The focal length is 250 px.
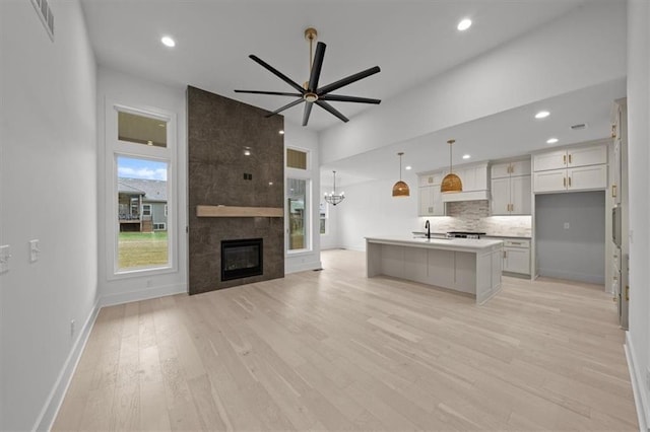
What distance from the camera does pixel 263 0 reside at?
8.46 feet

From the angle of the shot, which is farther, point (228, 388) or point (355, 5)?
point (355, 5)

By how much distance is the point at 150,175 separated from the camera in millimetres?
4223

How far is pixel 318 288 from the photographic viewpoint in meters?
4.61

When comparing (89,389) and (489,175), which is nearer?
(89,389)

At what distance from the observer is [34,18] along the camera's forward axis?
61.2 inches

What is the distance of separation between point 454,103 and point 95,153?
5.28 m

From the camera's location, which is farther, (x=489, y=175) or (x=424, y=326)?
(x=489, y=175)

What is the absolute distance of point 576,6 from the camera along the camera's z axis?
2.61 m

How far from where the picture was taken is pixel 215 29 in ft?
9.76

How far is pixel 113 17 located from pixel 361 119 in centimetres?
399

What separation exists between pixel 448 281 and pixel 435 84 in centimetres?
334

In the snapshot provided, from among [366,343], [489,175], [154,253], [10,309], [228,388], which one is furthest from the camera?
[489,175]

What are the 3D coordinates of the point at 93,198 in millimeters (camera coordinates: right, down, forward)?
(-3197, -246, 3398)

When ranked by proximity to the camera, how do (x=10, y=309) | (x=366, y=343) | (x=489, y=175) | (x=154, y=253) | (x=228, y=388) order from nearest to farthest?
(x=10, y=309) → (x=228, y=388) → (x=366, y=343) → (x=154, y=253) → (x=489, y=175)

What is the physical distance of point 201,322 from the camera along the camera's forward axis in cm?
311

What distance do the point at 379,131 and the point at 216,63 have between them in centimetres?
298

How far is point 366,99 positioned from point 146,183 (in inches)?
151

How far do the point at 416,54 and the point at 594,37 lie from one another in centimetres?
178

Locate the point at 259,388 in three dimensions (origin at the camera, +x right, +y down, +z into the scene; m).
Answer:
(-0.51, 1.34, 1.90)

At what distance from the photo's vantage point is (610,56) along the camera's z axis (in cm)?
248

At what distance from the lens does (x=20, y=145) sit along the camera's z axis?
138 centimetres

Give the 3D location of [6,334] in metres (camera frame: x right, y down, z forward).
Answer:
(-1.56, 0.58, 1.20)
